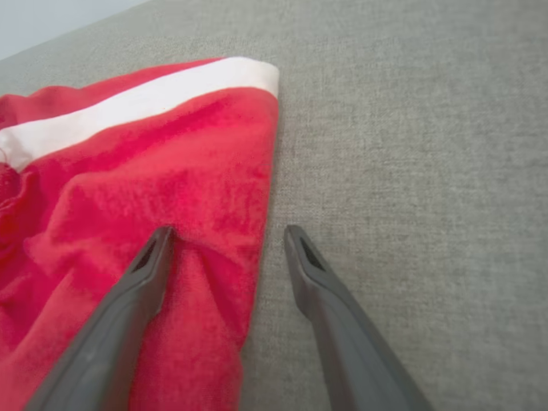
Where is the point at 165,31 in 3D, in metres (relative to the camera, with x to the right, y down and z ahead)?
(-0.057, -0.093, 0.141)

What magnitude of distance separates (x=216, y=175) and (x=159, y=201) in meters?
0.02

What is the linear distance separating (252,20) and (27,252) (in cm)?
14.3

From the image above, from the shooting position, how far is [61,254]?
0.10 m

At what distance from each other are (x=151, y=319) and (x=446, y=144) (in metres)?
0.10

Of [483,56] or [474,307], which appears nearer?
[474,307]

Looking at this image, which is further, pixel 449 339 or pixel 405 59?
pixel 405 59

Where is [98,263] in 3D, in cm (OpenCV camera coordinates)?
(-6.3, 2.1, 9.4)

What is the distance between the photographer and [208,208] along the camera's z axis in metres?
0.09

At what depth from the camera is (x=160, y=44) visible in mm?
137

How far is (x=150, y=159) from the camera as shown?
0.10 m

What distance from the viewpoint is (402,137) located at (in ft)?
0.29

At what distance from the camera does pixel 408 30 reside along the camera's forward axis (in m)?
0.11

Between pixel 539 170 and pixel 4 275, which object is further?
pixel 4 275

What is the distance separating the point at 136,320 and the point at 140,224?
0.04 meters

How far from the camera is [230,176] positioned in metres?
0.09

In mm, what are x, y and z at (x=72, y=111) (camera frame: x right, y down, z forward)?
(-92, -43, 116)

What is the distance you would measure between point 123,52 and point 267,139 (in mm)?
118

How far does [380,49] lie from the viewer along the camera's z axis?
10.6 cm

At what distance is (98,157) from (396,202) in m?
0.11

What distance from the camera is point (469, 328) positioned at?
0.221ft
